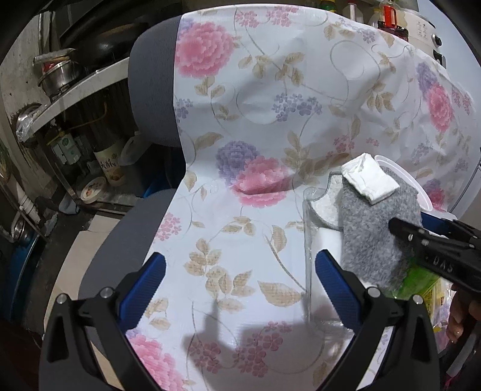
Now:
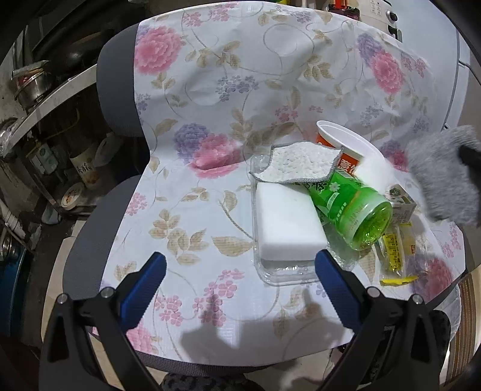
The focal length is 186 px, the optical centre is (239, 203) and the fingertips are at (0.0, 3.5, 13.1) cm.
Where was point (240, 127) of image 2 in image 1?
[295, 154]
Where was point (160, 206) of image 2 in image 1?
[196, 233]
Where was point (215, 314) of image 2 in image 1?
[256, 365]
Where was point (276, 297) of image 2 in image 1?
[320, 352]
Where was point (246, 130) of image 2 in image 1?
[301, 158]
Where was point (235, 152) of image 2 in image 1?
[285, 180]
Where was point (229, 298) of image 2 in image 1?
[273, 351]
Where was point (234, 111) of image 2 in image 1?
[291, 134]
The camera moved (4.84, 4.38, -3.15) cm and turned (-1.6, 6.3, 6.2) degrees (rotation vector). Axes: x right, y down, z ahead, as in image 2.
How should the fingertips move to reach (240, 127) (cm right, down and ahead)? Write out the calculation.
In image 1: (295, 154)
Lens distortion: too large to triangulate
Depth: about 32.7 cm
Right of the camera: about 0.2 cm
Down from the camera: about -14.1 cm
From the fingertips = (right, down, depth) - fingertips = (0.2, -14.1, 32.7) - (0.0, 3.5, 13.1) = (0.2, -17.6, 19.6) cm
If I closed now, would that point be between the fingertips? no
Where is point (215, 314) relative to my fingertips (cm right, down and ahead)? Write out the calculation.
In image 1: (256, 365)
Lens distortion: too large to triangulate
Depth: about 18.0 cm
Right of the camera: about -2.8 cm
Down from the camera: about 12.5 cm
From the fingertips = (right, down, depth) - fingertips = (-2.8, 12.5, 18.0) - (0.0, 3.5, 13.1) = (-2.8, 9.0, 4.9) cm
If I closed now, would that point be between the fingertips? no
